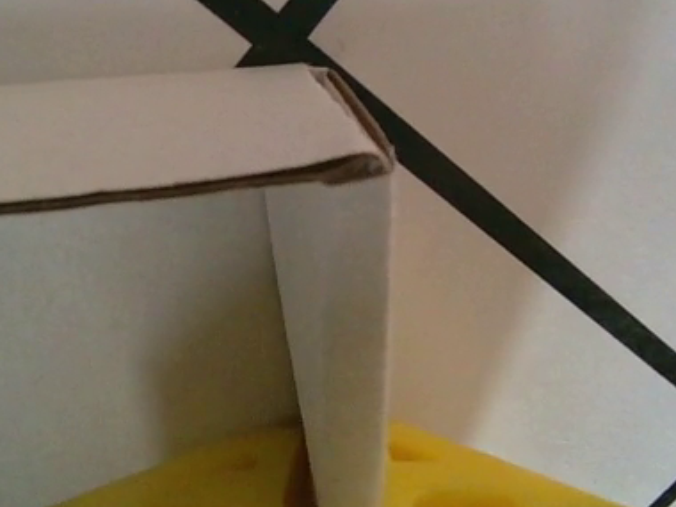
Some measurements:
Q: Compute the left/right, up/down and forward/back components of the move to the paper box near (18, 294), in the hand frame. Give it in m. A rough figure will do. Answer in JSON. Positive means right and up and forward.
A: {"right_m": -0.03, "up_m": 0.03, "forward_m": -0.01}
